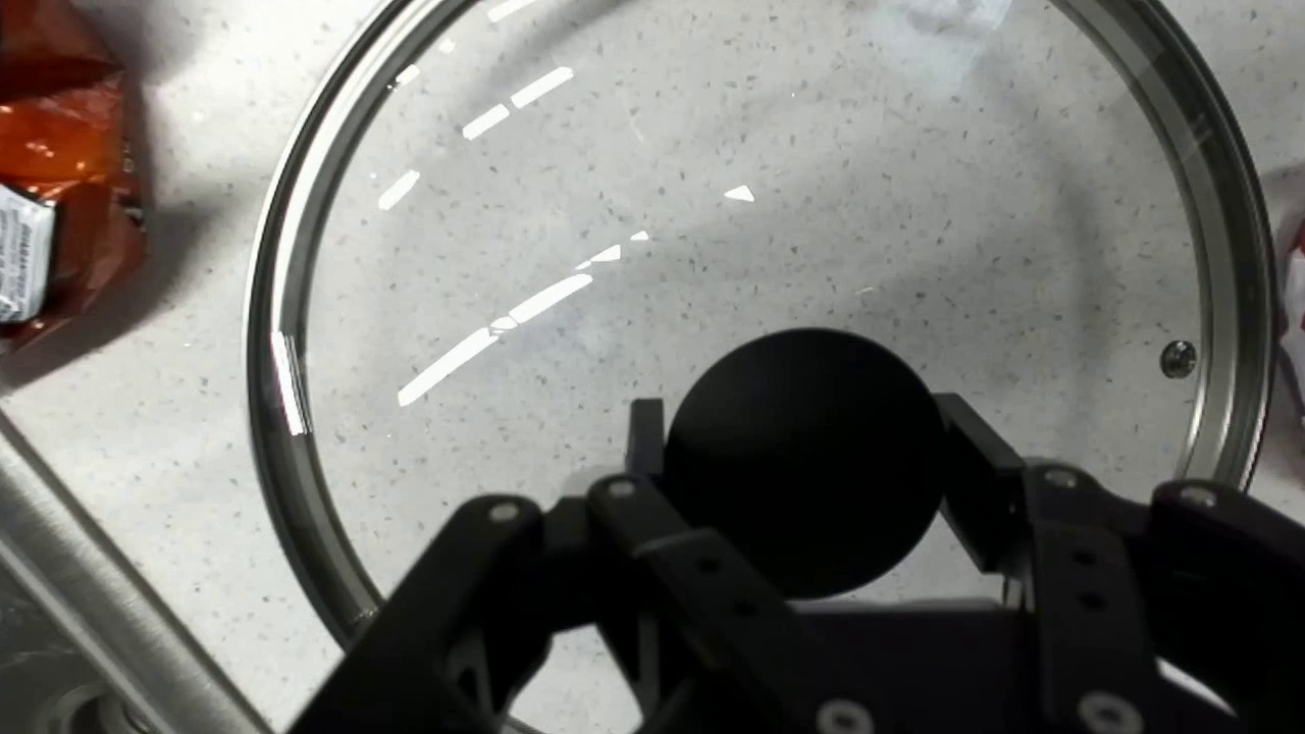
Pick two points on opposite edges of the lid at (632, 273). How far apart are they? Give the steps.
Physical size ≈ 27.3 cm
Edges: (249, 337), (1251, 170)
Size in the image = √((1251 - 249)² + (337 - 170)²) = 1016 px
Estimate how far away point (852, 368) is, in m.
0.150
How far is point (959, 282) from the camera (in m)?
0.270
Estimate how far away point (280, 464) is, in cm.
20.6
